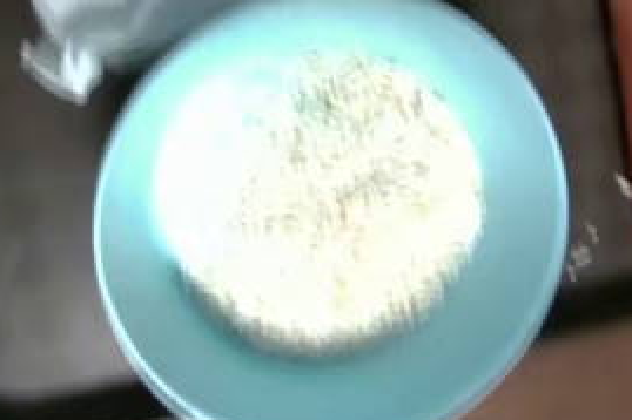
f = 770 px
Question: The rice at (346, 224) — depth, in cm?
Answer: 22.1 cm.

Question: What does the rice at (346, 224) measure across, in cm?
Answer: 7.6 cm.

